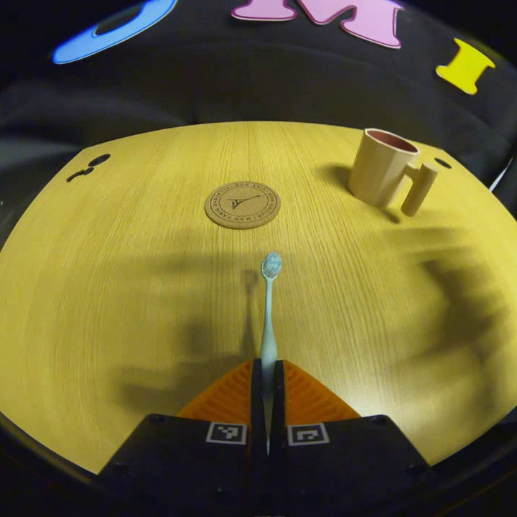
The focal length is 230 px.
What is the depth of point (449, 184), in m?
0.34
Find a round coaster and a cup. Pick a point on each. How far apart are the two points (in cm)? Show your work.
Round coaster: at (244, 203), depth ≈ 26.0 cm
Cup: at (384, 156), depth ≈ 21.3 cm
Offset in the image plane ≈ 17.1 cm
Depth offset = 26.0 - 21.3 = 4.7 cm
Total distance = √(offset in the image plane² + depth offset²) = √(17.1² + 4.7²) = 17.7 cm
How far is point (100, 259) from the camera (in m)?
0.20
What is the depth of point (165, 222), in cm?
23.7
